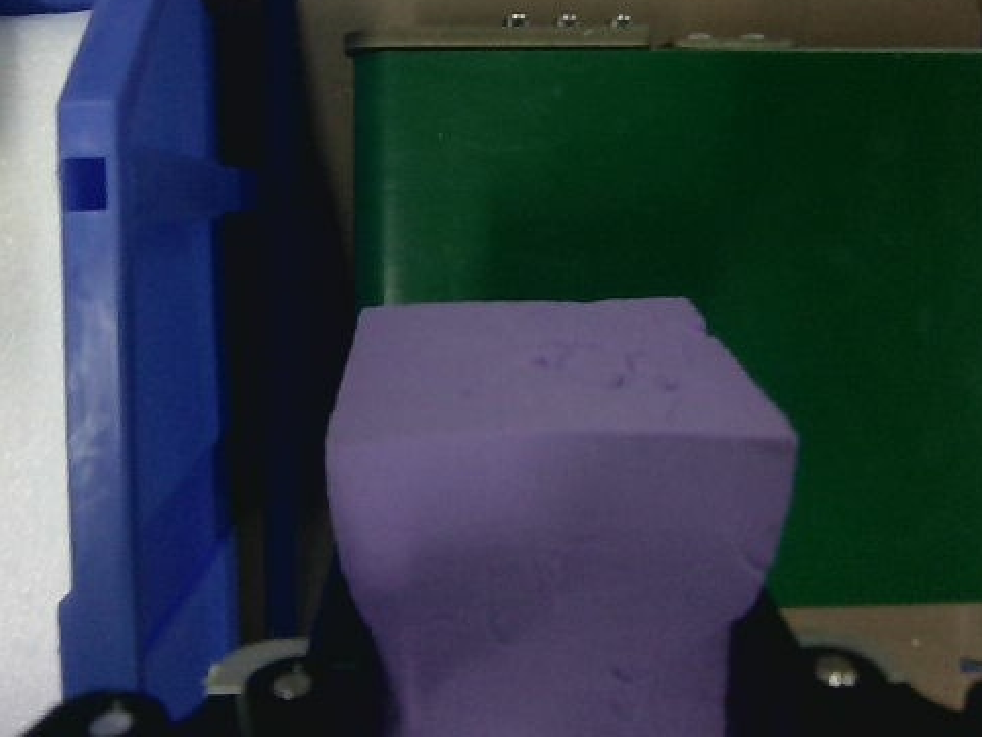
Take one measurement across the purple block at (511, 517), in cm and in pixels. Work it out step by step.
Real size: about 5.9 cm
Opposite edges: (333, 517), (782, 517)
Size in the image = 782 - 333 = 449 px
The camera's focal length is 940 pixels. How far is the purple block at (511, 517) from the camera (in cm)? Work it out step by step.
Depth = focal length * real size / size in the image = 940 * 5.9 / 449 = 12.4 cm
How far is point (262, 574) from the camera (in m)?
0.325
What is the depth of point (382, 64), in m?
0.247
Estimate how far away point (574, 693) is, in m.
0.129
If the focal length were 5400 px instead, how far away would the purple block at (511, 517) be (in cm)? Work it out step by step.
Depth = focal length * real size / size in the image = 5400 * 5.9 / 449 = 71.0 cm
